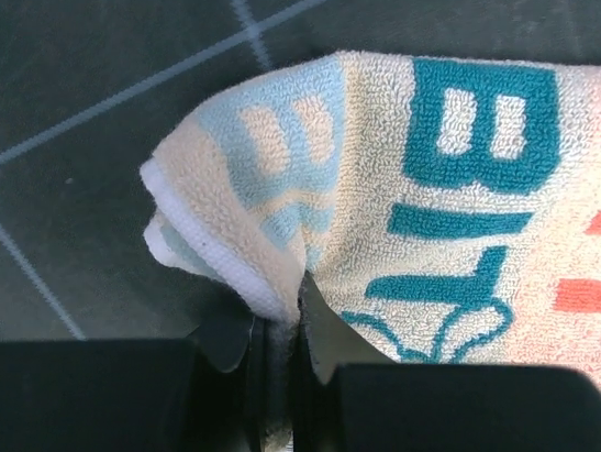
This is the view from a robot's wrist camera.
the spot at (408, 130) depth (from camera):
118 millimeters.
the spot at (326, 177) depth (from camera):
118 millimeters.
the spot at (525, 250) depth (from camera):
138 millimeters.
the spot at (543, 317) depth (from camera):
148 millimeters.
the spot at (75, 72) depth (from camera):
126 millimeters.
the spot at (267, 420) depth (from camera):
98 millimeters.
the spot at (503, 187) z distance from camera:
126 millimeters.
